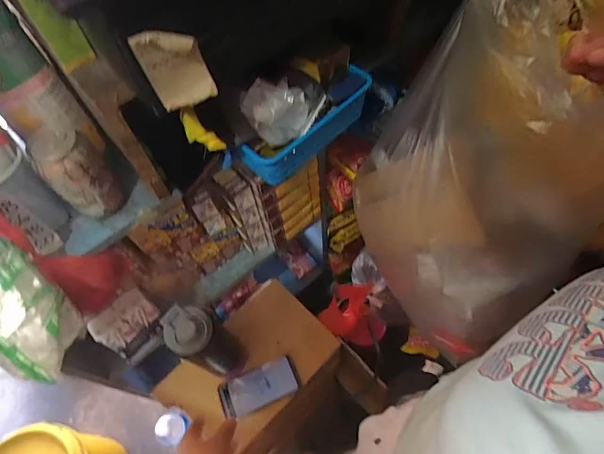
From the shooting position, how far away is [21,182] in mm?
421

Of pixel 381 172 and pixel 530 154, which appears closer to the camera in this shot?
pixel 530 154

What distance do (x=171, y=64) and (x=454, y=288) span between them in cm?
42.8

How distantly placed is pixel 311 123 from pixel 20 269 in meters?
0.374

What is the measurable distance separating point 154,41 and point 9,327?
1.050ft

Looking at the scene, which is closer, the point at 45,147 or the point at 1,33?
the point at 1,33

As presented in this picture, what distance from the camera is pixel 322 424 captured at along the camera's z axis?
45.73 inches

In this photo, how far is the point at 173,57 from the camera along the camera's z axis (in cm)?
29.8

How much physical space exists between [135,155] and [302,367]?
54.0 cm

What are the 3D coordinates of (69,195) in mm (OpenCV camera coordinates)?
(-273, -37, 442)

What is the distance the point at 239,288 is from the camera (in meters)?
0.922

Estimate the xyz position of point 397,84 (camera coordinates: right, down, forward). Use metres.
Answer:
(0.180, -0.268, 0.710)

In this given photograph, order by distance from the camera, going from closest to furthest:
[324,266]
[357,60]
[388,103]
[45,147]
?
[45,147] → [357,60] → [388,103] → [324,266]

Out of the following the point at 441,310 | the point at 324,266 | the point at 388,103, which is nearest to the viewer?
the point at 441,310

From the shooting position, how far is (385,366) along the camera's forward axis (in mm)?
918

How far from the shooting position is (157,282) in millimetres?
728

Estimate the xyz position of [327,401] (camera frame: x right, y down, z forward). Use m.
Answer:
(0.077, 0.534, 1.158)

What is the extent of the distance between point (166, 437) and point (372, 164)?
3.019ft

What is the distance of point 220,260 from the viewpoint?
801 millimetres

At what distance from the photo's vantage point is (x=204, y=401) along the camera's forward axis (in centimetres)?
75.6

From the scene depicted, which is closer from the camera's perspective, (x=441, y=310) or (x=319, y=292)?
(x=441, y=310)

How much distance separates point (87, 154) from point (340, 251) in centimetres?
70.7

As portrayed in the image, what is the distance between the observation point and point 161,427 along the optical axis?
101.7cm
